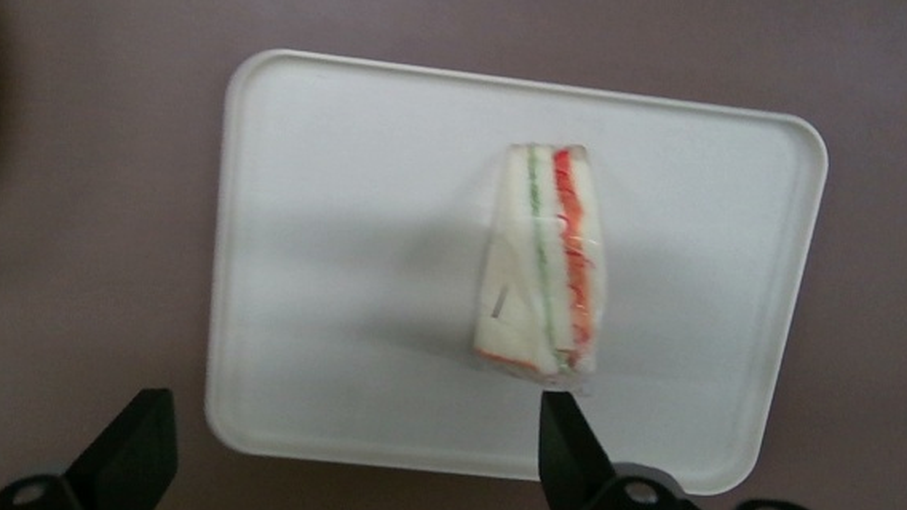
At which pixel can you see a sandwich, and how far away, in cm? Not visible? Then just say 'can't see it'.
(545,283), 39.0 cm
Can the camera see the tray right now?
Yes.
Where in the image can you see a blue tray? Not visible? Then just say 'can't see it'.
can't see it
